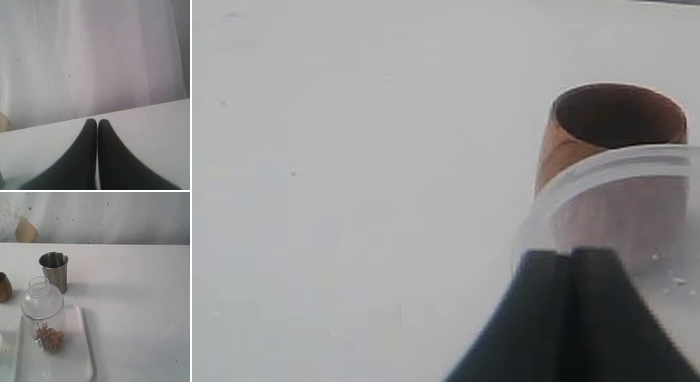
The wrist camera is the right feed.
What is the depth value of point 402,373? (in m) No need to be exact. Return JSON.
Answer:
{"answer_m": 0.38}
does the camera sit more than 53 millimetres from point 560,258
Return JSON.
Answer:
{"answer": true}
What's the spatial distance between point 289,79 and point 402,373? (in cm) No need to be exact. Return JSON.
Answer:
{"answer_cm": 29}
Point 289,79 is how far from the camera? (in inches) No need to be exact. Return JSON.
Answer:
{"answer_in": 24}
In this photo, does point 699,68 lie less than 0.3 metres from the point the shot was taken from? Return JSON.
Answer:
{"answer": false}
